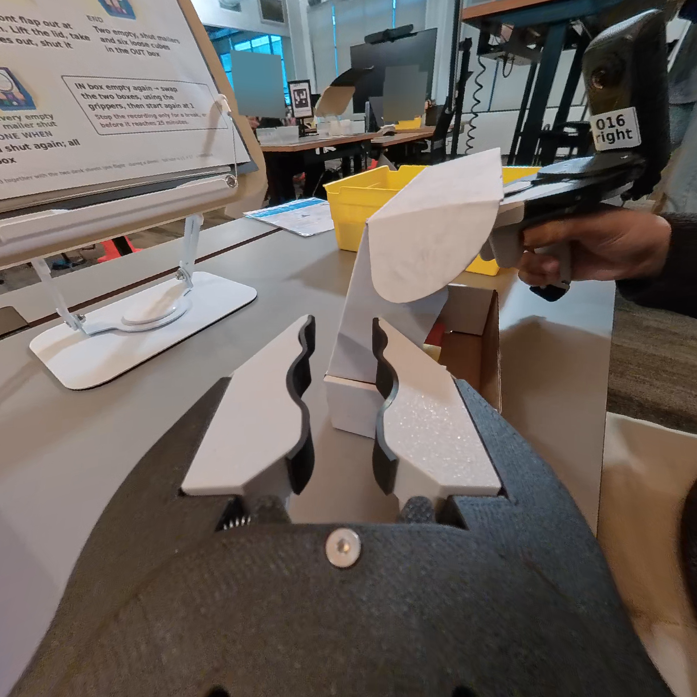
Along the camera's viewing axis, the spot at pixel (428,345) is 23.9 centimetres out.
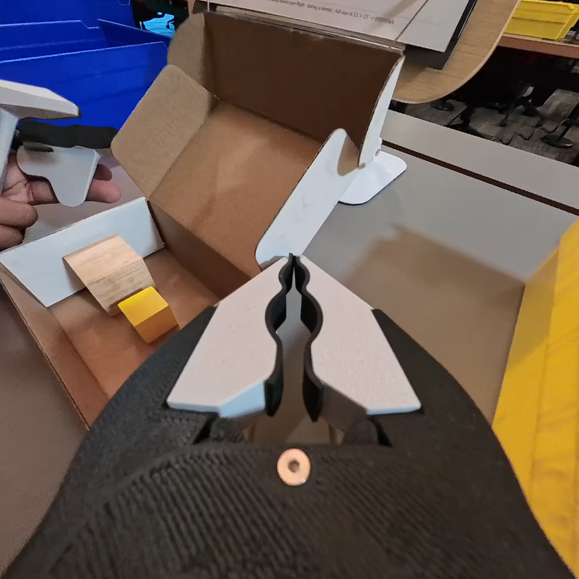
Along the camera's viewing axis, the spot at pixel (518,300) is 24.5 centimetres out.
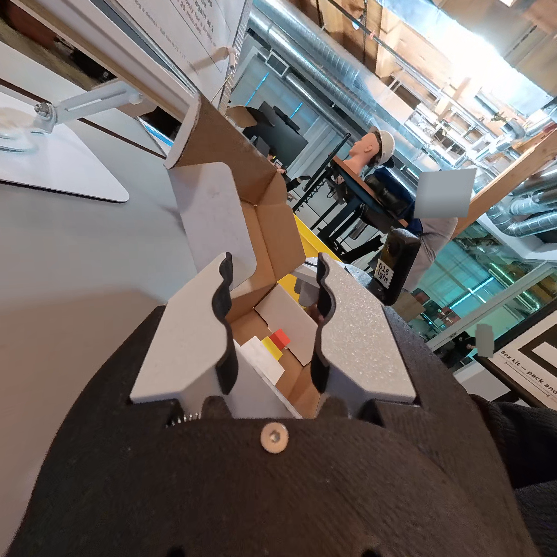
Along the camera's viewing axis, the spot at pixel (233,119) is 247.5 centimetres out.
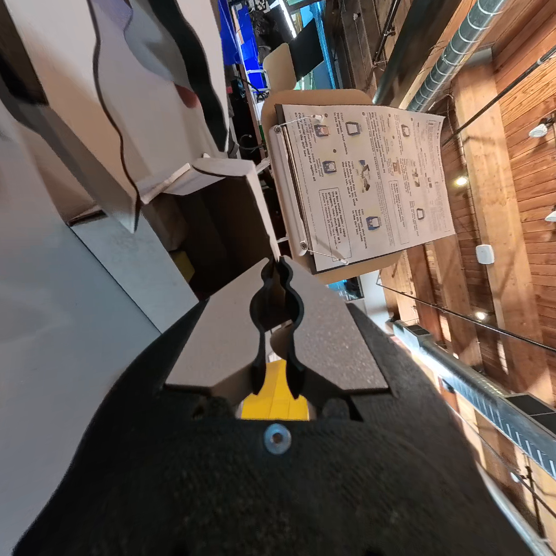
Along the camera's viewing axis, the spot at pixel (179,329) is 8.1 centimetres out.
